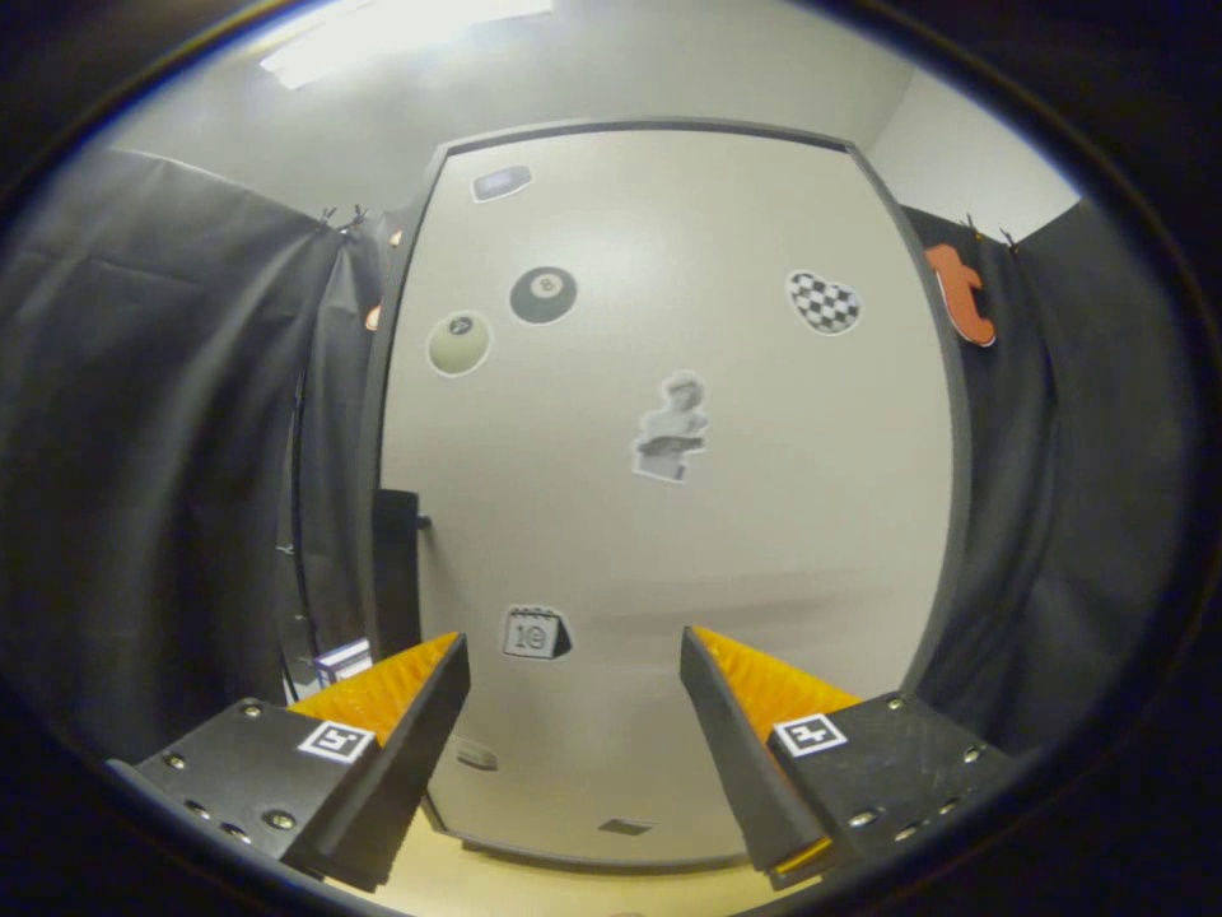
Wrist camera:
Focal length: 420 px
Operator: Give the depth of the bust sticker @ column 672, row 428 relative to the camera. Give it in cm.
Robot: 21.6 cm
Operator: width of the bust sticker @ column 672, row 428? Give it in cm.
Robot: 3.6 cm
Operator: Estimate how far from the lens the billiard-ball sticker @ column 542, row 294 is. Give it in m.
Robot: 0.243 m
